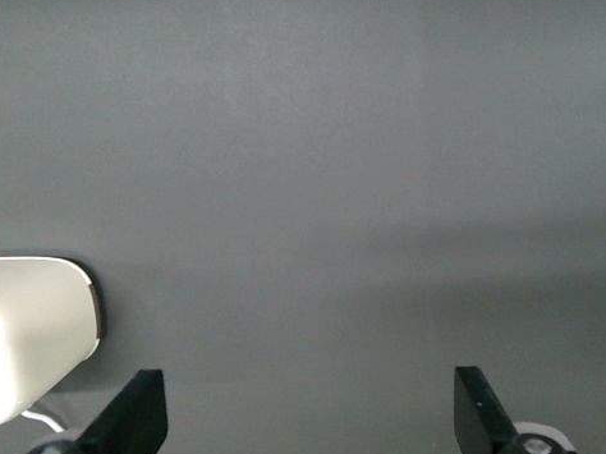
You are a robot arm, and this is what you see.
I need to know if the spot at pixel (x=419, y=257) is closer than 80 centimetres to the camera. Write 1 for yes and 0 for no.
1

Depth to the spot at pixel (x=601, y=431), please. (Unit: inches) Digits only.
23.5

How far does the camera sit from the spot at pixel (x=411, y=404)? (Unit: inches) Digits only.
24.1

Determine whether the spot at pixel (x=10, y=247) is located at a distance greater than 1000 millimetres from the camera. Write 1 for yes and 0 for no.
0

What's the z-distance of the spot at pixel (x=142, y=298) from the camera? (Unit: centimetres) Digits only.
61.6

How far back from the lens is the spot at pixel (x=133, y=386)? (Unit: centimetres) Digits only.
14.3

